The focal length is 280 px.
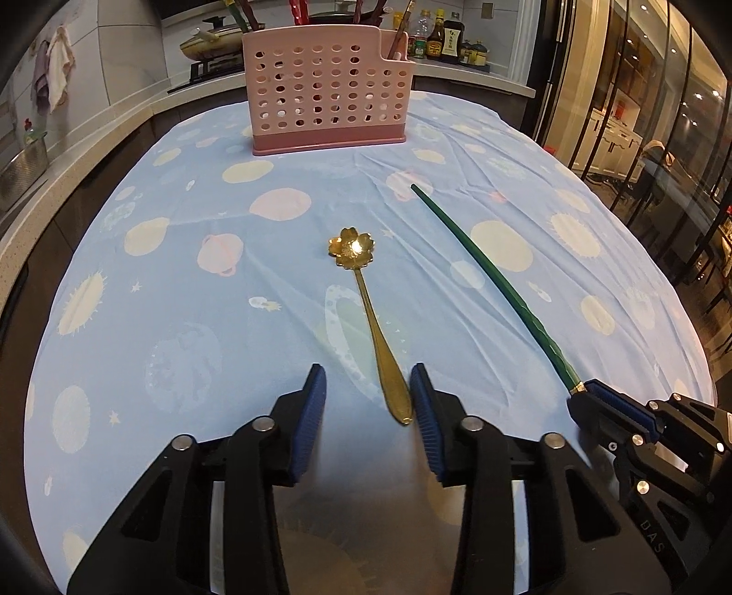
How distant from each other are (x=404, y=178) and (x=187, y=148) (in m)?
0.306

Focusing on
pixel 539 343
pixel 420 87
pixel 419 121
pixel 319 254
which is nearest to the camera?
pixel 539 343

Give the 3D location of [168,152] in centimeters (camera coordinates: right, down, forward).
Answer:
(-29.1, -21.3, 29.6)

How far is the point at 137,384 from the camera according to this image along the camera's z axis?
111 millimetres

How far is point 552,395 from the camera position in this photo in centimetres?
12.1

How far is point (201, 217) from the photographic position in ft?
0.639

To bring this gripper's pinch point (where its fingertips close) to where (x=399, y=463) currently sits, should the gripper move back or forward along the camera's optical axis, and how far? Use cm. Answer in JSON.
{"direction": "back", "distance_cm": 2.8}

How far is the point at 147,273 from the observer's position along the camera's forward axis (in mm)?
157

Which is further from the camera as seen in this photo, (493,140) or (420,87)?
(420,87)

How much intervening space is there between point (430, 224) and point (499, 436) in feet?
0.527

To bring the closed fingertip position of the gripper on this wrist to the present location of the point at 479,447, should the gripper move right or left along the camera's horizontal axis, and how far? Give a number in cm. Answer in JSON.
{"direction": "right", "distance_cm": 3.2}

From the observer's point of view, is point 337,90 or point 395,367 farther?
point 337,90

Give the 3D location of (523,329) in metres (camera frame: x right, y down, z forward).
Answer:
(0.092, 0.019, 0.146)

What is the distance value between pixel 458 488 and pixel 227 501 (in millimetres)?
93

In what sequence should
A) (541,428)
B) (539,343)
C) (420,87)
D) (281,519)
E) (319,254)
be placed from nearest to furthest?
1. (281,519)
2. (541,428)
3. (539,343)
4. (319,254)
5. (420,87)

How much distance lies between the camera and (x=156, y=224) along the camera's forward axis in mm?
190

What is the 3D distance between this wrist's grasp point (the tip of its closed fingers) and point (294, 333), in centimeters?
4.0

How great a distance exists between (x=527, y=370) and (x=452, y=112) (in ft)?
1.602

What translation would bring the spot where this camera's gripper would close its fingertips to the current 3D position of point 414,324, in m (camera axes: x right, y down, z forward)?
(0.025, -0.021, 0.016)

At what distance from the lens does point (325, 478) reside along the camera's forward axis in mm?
97

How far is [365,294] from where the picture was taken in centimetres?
15.7

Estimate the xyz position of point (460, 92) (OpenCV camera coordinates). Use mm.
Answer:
(317, -690, 725)

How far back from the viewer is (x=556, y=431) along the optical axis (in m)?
0.108

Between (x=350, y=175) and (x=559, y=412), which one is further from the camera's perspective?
(x=350, y=175)

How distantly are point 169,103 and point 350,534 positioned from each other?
36.28 inches

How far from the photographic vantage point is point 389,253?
17.7 cm

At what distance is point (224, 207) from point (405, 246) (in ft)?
0.493
